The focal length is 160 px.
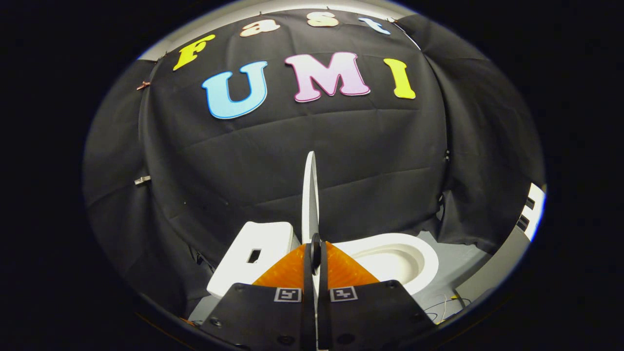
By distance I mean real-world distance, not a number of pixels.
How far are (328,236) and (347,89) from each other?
877mm

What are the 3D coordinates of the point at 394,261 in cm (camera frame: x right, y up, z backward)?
(33.3, -38.8, -54.0)

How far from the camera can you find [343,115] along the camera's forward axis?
0.650 m

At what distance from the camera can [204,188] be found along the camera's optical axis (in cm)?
65.8

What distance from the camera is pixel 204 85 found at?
478 millimetres

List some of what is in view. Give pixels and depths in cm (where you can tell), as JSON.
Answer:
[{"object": "toilet lid", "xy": [310, 195]}, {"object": "clip", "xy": [142, 180]}, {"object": "grey floor", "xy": [463, 273]}, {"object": "toilet bowl", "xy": [395, 261], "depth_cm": 54.1}, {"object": "white tank", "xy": [251, 261], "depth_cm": 33.9}, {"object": "black cloth wall", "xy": [370, 161], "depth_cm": 74.2}]

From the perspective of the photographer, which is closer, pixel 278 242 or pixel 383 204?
pixel 278 242

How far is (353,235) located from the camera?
892 mm

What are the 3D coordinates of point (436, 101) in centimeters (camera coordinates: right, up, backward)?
(74.8, 57.5, -65.4)

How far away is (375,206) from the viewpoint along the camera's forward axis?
838 mm

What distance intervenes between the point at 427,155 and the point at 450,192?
0.413 meters

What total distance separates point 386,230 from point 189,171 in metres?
1.213

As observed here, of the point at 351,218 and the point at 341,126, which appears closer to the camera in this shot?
the point at 341,126

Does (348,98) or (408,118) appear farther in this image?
(408,118)

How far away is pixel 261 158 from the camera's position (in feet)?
2.164

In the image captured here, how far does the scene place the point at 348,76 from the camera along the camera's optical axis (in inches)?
22.79

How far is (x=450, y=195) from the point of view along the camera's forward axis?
0.853 metres

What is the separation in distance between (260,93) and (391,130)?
0.651m
